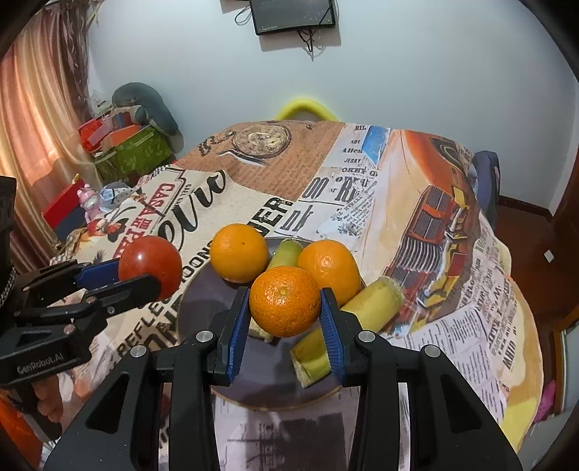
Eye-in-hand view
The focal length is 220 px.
Depth-wise, the tomato at <150, 262> or the spot at pixel <364, 128>: which comes first?
tomato at <150, 262>
The small orange at <284, 300> or the spot at pixel <197, 113>, which one's closer?
small orange at <284, 300>
For the log: distance between the tomato at <150, 262> and the small orange at <284, 300>? (in metres) Leave out the unit.
0.091
Which sits further from the lens, the spot at pixel <319, 258> or the spot at pixel <346, 57>?
spot at pixel <346, 57>
Camera-to-spot at pixel <361, 101> range? (in metres) Leave out the unit.
0.956
How far off is the spot at pixel <424, 153> from whoever took this picture? (in metres) Leave out the unit.
0.342
Distance of the spot at pixel <404, 144> from the lens? (in metres) Leave out the unit.
0.368
So how far is the spot at pixel <346, 57> from the spot at pixel <197, 113>? (in metres) Leave out the unit.
0.961
